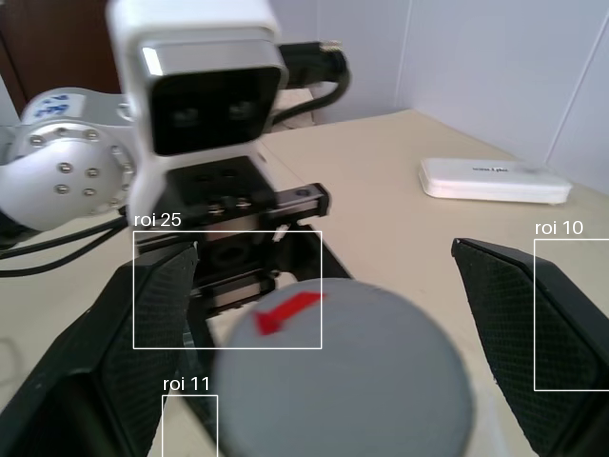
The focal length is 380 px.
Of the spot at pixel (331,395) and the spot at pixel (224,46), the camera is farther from the spot at pixel (224,46).
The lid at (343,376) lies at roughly 7.4 centimeters from the camera.
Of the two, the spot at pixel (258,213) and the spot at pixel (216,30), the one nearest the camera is the spot at pixel (216,30).
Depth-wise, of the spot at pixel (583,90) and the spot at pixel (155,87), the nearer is the spot at pixel (155,87).
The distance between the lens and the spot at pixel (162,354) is 7.3 centimeters.
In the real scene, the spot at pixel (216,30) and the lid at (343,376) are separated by 9.5 centimeters, point to point.
